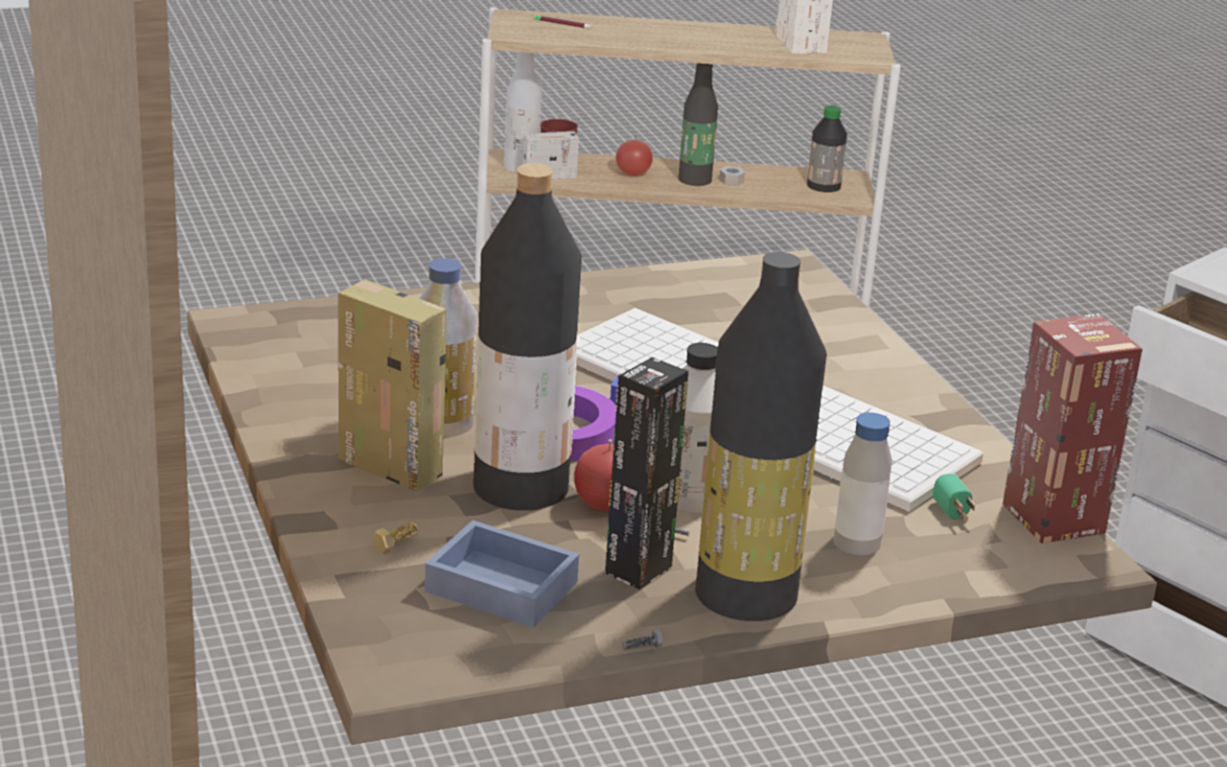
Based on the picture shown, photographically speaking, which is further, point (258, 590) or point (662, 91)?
point (662, 91)

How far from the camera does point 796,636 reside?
5.578 ft

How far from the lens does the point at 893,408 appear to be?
2066 mm

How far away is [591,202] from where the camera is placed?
486.0 centimetres

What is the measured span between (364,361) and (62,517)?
1819mm

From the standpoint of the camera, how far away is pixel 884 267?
15.190ft

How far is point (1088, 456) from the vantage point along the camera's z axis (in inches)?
71.78

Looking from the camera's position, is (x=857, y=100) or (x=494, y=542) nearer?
(x=494, y=542)

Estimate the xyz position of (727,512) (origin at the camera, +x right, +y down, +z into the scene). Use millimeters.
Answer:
(93, 105, 1677)

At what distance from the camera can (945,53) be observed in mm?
6018

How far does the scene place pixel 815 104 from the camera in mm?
5563

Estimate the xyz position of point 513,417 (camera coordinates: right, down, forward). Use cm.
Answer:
(-8.8, 3.0, 180.7)

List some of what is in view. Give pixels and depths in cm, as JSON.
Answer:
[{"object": "box", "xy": [645, 471], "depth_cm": 169.5}]

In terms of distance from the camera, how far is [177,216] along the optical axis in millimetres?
4648

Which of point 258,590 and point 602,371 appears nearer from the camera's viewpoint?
point 602,371

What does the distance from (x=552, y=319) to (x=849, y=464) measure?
0.941 feet

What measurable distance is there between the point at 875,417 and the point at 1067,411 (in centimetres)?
16.8

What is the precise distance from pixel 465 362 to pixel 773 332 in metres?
0.420
